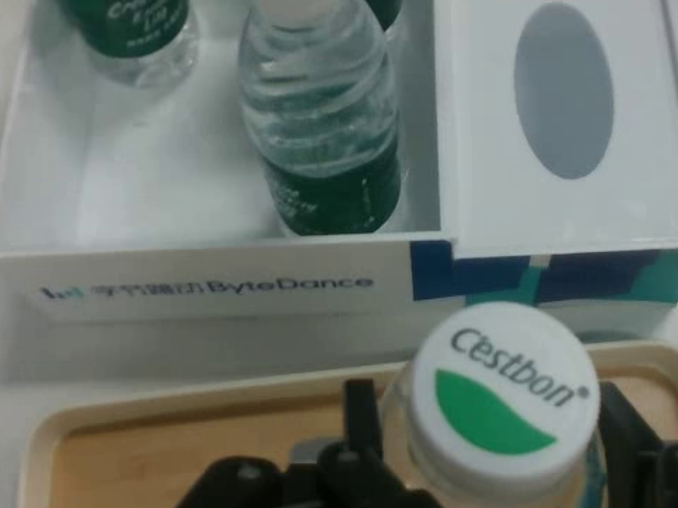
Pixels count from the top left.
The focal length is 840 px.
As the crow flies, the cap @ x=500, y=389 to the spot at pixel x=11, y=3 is 18.0 inches.
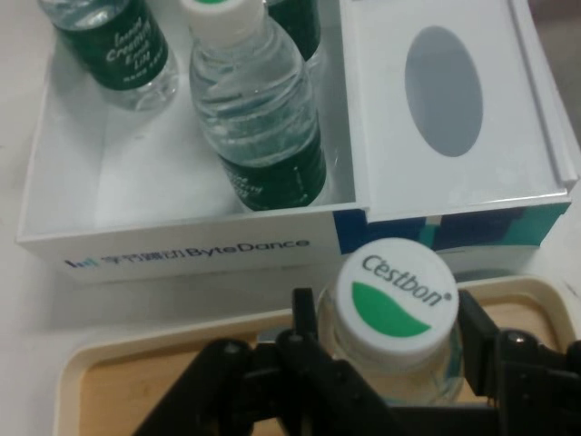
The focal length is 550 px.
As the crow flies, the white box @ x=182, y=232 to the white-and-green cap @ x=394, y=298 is 7.0 inches.
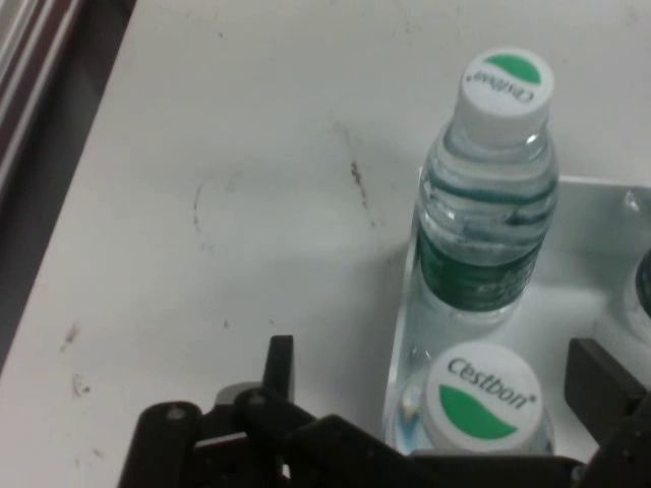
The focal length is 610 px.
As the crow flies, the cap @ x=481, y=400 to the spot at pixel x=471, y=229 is 4.5 inches.
